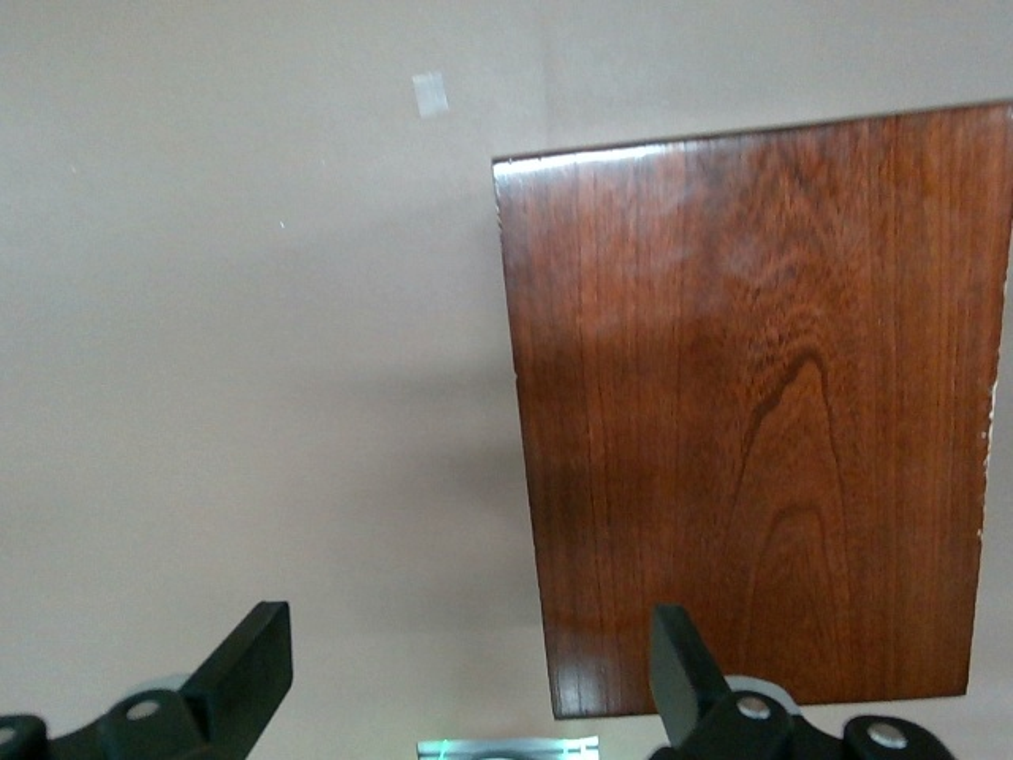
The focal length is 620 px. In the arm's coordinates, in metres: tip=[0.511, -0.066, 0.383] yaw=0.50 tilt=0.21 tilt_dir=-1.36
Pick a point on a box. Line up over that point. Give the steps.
Box: pixel (762, 410)
Going straight down, the gripper lands at: (512, 403)
Gap right in the picture ≈ 0.137 m
Gap up in the picture ≈ -0.004 m
Picture right, in the arm's axes = (cos(yaw), sin(yaw)) = (cos(0.50), sin(0.50)) = (0.878, 0.479)
Picture up, in the arm's axes = (-sin(yaw), cos(yaw)) = (-0.479, 0.878)
Move = gap right × picture right + gap up × picture up = 0.137 × (0.878, 0.479) + (-0.004) × (-0.479, 0.878) = (0.122, 0.062) m
Goal = tip + move = (0.511, -0.066) + (0.122, 0.062) = (0.633, -0.004) m
Distance to move = √(0.122² + 0.062²) = 0.137 m
Lined up to begin with (within 0.02 m)? 0.137 ≥ 0.02, so no
